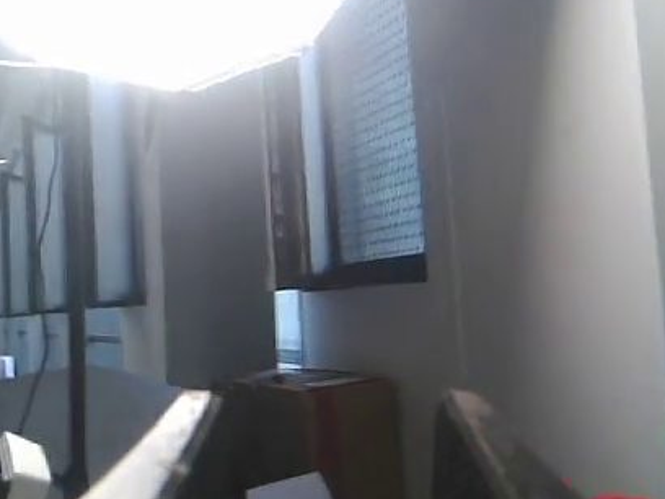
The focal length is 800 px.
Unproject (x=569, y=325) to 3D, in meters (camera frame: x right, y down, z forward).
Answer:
(0.441, 0.141, 1.497)

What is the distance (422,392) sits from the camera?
77.42 inches

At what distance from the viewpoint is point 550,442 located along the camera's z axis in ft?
5.121

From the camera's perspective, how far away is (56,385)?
1706 millimetres

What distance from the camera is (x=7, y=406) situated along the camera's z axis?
1.723 m

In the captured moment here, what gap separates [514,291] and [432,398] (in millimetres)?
418

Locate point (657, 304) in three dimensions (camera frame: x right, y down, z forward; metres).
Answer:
(0.524, 0.088, 1.302)

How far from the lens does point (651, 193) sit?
51.39 inches

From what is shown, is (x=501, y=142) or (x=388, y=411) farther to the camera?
(x=388, y=411)

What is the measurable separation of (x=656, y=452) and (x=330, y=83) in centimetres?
143.4

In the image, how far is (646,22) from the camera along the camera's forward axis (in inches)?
49.98

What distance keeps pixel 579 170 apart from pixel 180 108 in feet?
7.604

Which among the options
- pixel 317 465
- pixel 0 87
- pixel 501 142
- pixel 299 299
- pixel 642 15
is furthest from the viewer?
pixel 0 87

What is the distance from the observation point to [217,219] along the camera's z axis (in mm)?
3073

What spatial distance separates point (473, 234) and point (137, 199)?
2620 mm

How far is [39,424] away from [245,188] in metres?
1.308

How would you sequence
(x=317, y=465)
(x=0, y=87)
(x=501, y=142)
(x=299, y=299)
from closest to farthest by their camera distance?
(x=501, y=142) → (x=317, y=465) → (x=299, y=299) → (x=0, y=87)

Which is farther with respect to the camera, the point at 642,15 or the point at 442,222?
the point at 442,222

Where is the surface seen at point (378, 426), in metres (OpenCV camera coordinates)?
(0.117, 0.444, 2.026)

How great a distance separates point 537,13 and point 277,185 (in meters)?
0.727

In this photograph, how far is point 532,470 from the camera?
9.4 centimetres

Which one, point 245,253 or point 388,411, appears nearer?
point 388,411

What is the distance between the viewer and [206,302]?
10.442 feet
